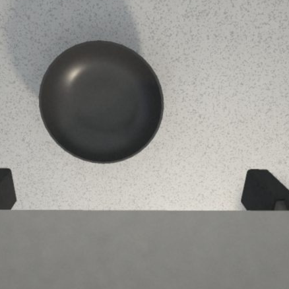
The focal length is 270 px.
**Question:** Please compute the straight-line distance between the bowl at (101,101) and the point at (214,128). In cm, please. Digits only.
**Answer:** 17.3

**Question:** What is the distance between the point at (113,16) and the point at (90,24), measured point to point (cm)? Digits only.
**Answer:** 3.2

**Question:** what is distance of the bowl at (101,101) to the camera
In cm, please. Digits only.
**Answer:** 37.8

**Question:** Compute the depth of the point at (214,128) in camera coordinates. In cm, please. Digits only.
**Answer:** 40.5

